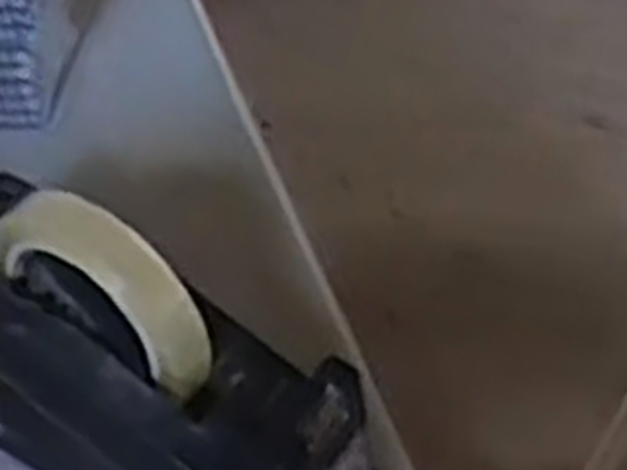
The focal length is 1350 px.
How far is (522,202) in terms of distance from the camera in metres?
1.760

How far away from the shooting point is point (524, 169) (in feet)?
5.719

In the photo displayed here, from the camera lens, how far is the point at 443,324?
1.774 m

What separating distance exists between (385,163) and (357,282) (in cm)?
15.9

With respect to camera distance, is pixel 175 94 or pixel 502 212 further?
pixel 502 212

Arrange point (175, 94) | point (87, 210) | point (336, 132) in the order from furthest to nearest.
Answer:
point (336, 132), point (175, 94), point (87, 210)

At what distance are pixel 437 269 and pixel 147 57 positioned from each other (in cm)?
95.8

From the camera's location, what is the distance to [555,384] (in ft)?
5.932

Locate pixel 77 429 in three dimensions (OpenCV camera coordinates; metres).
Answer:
(-0.094, 0.077, 0.536)

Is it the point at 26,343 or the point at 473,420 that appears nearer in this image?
the point at 26,343

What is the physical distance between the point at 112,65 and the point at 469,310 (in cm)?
98.7

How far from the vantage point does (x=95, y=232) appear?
0.507m

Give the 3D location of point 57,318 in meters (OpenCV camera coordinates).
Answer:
(-0.101, 0.033, 0.532)

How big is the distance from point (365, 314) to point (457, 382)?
0.494 ft

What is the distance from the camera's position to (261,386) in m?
0.529

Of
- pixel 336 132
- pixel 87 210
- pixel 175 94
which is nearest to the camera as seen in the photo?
pixel 87 210

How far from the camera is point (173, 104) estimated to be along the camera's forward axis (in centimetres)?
81.9

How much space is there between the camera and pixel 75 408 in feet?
1.740

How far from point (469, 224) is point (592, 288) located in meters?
0.191

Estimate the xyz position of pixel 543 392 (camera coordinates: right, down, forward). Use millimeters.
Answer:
(299, 205, 1803)

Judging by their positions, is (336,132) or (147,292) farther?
(336,132)

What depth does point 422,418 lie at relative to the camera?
1757 millimetres

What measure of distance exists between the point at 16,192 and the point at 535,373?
51.30 inches
